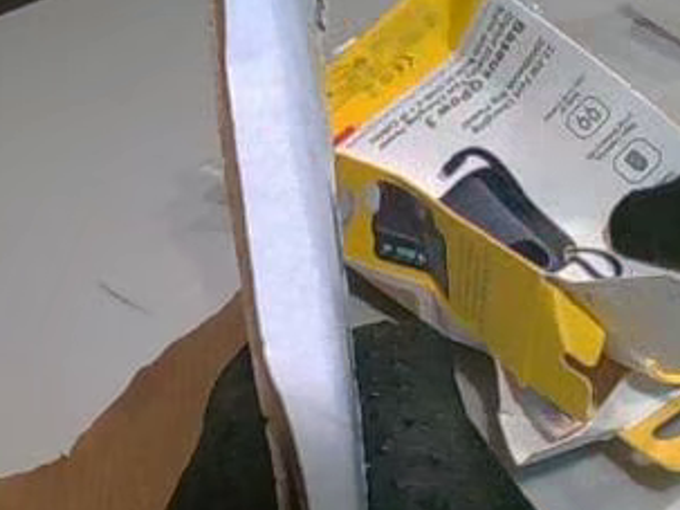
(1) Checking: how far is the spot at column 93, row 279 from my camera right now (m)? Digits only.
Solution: 0.345
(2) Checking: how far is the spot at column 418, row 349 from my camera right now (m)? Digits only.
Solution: 0.084
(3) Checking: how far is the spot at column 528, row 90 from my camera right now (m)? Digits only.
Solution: 0.298
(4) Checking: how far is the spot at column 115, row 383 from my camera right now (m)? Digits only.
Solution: 0.291
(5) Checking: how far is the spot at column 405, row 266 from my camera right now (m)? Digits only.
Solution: 0.266
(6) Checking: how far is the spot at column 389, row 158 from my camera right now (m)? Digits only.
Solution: 0.300
